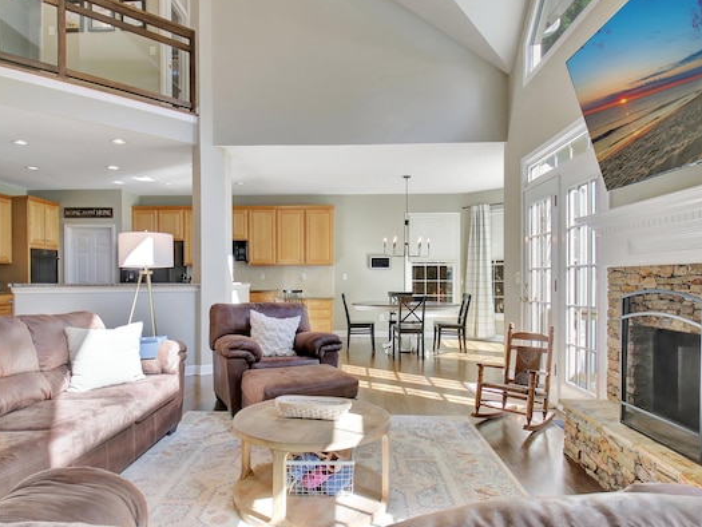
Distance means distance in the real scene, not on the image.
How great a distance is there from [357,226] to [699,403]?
6.67 metres

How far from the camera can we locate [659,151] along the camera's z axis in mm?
2367

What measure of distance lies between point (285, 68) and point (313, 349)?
3472 millimetres

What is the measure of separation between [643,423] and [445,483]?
109cm

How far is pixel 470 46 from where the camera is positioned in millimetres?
5236

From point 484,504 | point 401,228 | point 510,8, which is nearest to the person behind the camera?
point 484,504

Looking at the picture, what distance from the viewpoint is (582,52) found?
2.81m

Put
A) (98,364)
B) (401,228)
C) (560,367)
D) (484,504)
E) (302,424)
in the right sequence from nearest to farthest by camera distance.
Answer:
(484,504)
(302,424)
(98,364)
(560,367)
(401,228)

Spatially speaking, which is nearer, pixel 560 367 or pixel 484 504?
pixel 484 504

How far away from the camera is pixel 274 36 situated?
5317 millimetres

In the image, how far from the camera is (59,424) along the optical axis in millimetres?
2051

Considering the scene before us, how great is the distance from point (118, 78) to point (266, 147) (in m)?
1.84

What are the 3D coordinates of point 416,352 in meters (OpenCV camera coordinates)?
(0.96, 1.31, 6.63)

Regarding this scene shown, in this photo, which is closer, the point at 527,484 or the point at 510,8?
the point at 527,484

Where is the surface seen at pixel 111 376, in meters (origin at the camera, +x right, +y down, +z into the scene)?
(-1.54, 0.73, 2.79)

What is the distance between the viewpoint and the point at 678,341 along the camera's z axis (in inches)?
91.7

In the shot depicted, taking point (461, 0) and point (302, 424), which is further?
point (461, 0)

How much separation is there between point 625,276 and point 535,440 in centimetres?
126

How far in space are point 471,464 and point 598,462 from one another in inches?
26.8

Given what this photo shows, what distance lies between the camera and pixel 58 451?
6.24ft

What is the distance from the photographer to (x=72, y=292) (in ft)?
16.4

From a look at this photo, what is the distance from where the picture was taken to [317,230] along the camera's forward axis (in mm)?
8085

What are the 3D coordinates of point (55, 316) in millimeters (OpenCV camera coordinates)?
(-2026, 362, 2953)
